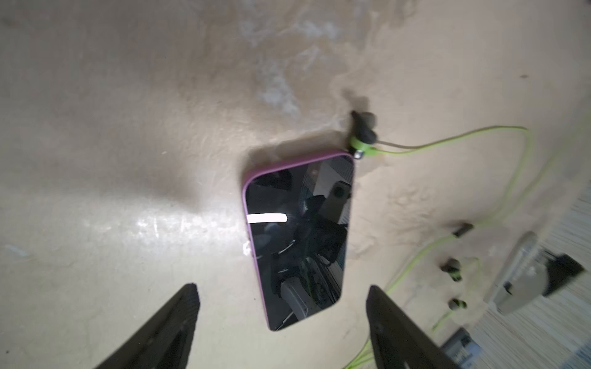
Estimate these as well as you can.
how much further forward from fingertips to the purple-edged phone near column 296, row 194 Around 44 millimeters.
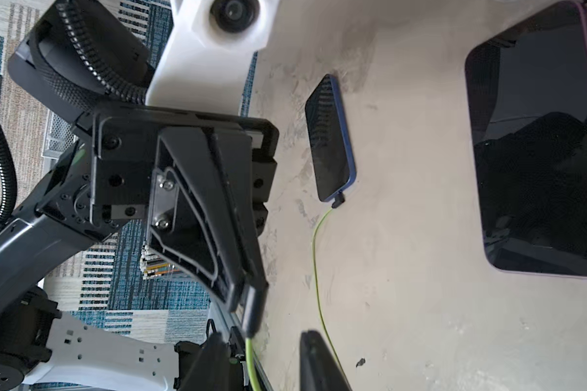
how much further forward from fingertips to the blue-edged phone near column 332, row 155 Around 312 millimeters.
